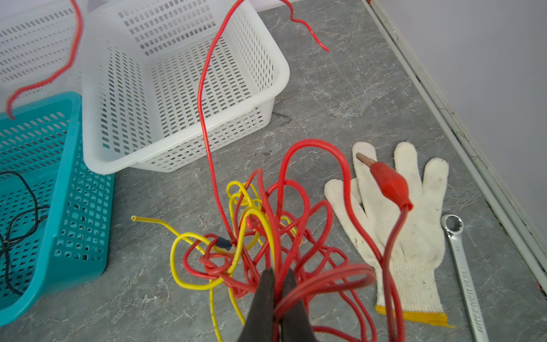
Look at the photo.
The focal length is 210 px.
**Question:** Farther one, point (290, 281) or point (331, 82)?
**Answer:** point (331, 82)

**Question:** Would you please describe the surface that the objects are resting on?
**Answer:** They are resting on a flat, mottled grey surface.

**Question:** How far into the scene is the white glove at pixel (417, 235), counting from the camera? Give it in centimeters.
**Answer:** 24.3

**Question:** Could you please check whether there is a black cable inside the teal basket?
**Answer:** Yes, there is.

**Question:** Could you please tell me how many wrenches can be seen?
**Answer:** There is one wrench.

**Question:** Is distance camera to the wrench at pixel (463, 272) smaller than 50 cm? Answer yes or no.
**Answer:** yes

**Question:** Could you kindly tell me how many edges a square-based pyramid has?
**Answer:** Eight edges

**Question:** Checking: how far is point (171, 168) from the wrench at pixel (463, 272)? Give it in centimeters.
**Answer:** 39.4

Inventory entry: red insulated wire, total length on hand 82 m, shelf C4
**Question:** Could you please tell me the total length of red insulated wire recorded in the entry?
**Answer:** 82 m

